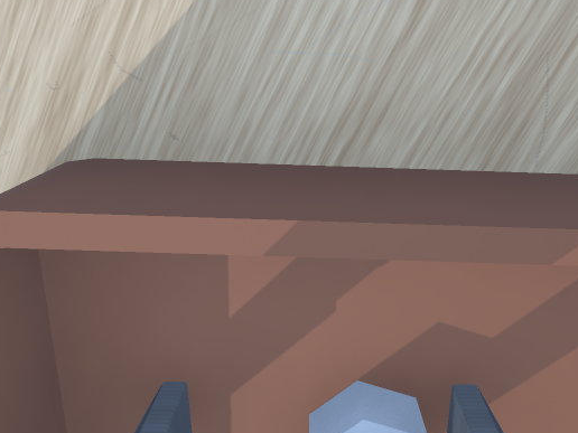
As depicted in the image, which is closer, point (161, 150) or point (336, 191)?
point (336, 191)

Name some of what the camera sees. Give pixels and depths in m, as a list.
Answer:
- nut (364, 425): 0.132 m

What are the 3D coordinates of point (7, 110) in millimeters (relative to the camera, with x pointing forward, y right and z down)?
(130, -69, -26)

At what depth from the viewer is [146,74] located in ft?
0.413

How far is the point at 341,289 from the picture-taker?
139mm

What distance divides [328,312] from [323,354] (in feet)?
0.044

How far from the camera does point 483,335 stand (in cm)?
14.2

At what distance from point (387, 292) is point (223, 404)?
5.9cm

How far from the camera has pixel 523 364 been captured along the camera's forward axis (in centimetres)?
14.4

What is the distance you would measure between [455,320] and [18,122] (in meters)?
0.125

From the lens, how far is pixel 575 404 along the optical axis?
0.485 feet

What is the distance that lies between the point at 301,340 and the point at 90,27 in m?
0.096

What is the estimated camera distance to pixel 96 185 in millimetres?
108

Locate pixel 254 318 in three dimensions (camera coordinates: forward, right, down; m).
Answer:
(0.142, -0.009, 0.028)

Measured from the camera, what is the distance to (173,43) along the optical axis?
0.123 metres

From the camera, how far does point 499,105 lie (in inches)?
4.93
